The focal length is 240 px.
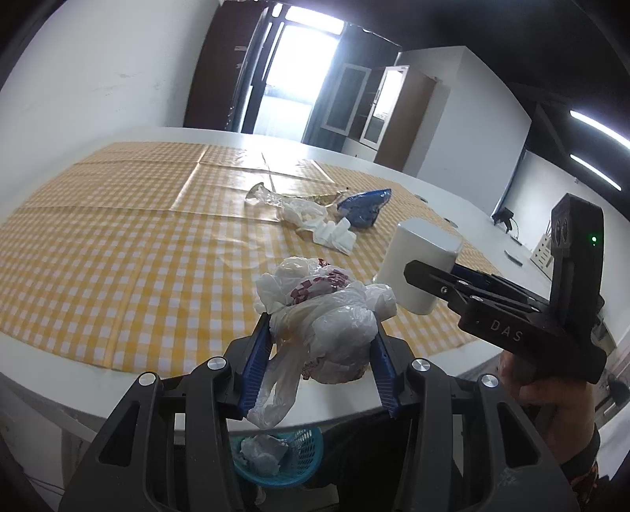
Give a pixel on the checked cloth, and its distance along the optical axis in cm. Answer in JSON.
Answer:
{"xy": [118, 244], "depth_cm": 22.9}

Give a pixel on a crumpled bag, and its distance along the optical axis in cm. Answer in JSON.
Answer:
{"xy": [327, 315], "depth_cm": 9.5}

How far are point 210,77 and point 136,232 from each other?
2.33 m

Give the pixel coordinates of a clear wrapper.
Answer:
[262, 195]

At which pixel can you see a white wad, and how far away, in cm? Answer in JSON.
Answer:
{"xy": [262, 453], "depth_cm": 57.3}

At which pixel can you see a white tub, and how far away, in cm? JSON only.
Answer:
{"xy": [399, 262], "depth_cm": 18.3}

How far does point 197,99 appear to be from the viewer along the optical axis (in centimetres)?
173.9

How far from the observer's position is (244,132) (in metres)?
3.02

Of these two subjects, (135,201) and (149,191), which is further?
(149,191)

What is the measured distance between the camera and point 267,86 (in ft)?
9.07

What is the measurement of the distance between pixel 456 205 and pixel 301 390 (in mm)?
1300

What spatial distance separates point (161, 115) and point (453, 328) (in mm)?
1968

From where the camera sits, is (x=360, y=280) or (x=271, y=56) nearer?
(x=360, y=280)

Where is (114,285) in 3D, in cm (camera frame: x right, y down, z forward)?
(-21.2, 2.5, 18.4)

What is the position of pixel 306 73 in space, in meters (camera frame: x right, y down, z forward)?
(-0.177, -2.720, 2.734)

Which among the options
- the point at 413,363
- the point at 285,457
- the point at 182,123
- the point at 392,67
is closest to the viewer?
the point at 413,363

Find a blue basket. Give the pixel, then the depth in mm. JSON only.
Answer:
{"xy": [303, 453], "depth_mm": 566}

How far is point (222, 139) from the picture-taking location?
0.81 m

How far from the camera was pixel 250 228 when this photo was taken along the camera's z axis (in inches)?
13.80

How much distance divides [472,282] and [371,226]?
311mm

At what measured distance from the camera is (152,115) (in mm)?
1071

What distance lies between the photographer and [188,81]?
4.935ft

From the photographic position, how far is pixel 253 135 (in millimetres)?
1010
